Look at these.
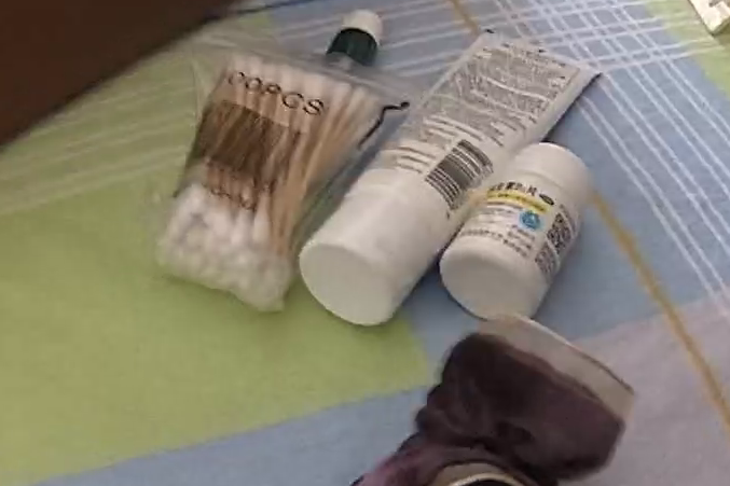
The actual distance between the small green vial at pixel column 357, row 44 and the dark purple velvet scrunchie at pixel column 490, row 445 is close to eighteen centimetres.
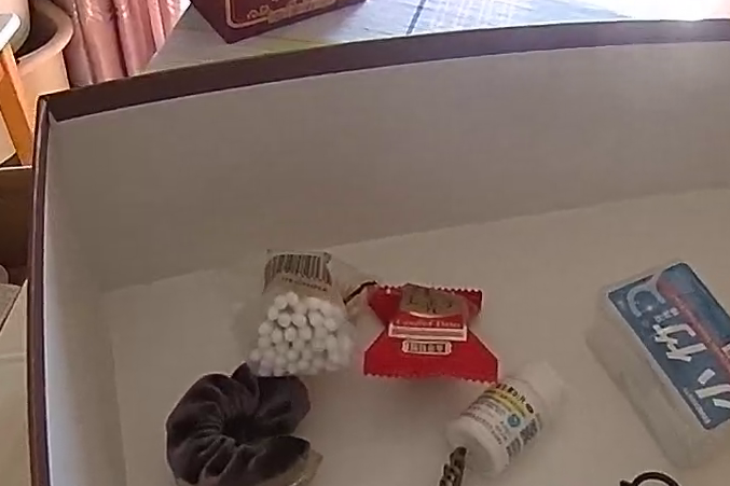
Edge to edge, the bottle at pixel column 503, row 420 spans three centimetres.
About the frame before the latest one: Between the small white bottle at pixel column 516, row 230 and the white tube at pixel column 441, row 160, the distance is three centimetres.
